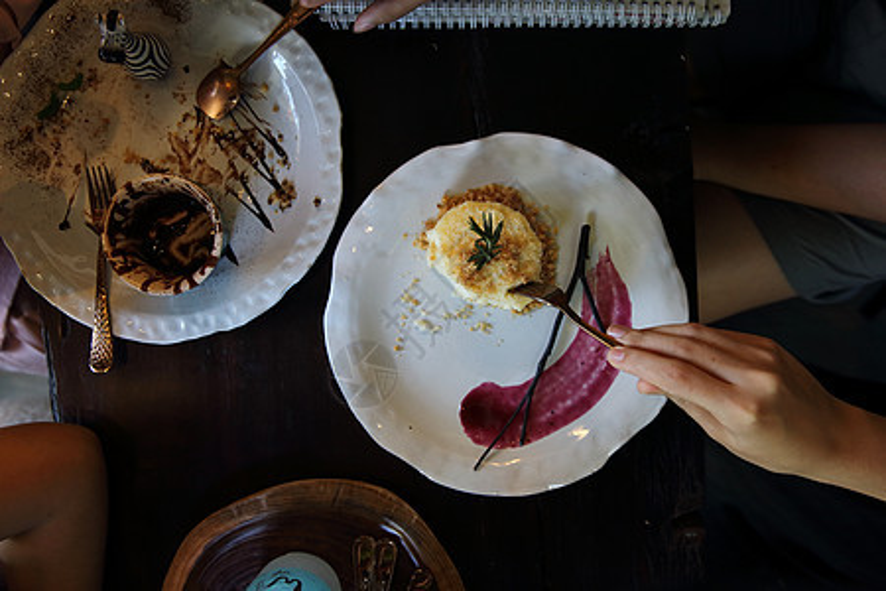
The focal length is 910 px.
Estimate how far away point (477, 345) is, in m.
0.68
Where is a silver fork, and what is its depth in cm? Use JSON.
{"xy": [101, 268], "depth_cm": 67.1}
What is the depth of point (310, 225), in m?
0.67
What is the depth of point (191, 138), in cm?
68.0
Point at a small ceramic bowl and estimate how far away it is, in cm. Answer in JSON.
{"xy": [162, 235], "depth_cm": 65.8}
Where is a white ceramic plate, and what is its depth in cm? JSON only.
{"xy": [510, 343], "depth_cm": 68.1}
